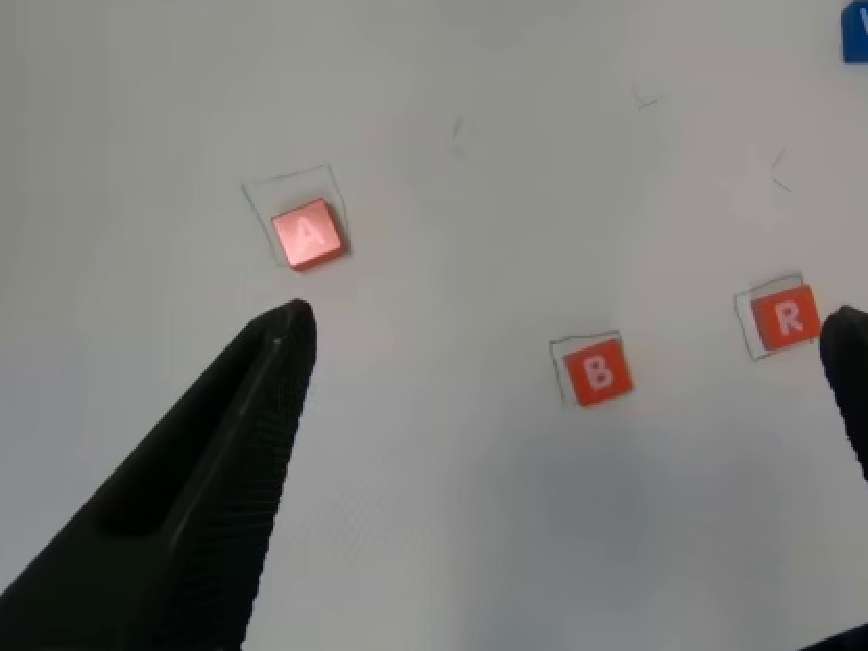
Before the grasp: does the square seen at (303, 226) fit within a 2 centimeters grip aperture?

No

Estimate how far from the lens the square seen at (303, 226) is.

Roughly 35.7 centimeters

